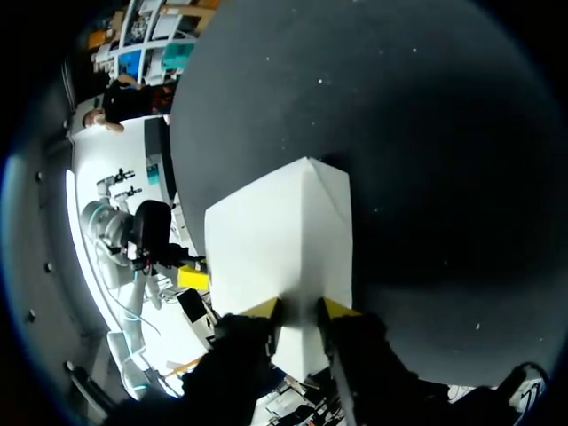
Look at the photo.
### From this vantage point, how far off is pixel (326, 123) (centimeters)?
About 12.3cm from the camera.

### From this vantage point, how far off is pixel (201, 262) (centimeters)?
About 25.5cm from the camera.

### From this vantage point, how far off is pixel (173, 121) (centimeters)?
About 53.0cm from the camera.

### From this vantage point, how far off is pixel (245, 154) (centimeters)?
About 21.3cm from the camera.

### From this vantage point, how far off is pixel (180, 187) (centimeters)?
About 62.4cm from the camera.

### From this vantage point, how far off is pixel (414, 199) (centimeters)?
About 9.7cm from the camera.

